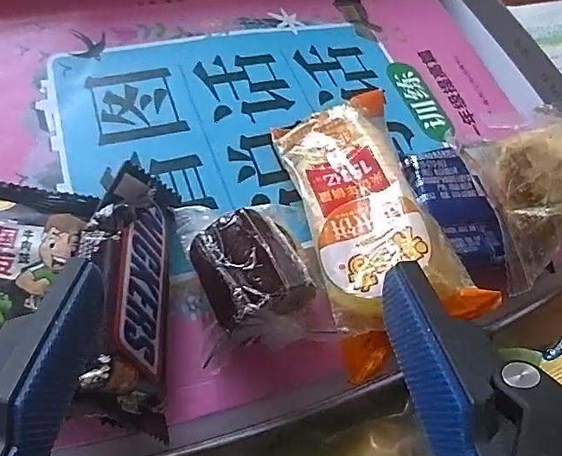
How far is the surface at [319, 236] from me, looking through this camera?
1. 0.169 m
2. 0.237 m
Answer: 1
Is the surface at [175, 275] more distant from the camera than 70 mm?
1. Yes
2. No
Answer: 1
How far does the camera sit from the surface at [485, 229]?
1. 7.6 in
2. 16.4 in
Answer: 1
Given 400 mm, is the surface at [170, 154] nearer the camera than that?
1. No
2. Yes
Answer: 2
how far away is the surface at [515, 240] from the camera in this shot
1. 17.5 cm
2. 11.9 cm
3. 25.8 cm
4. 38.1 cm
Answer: 1
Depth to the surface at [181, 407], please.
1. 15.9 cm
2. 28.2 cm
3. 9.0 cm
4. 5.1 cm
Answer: 1
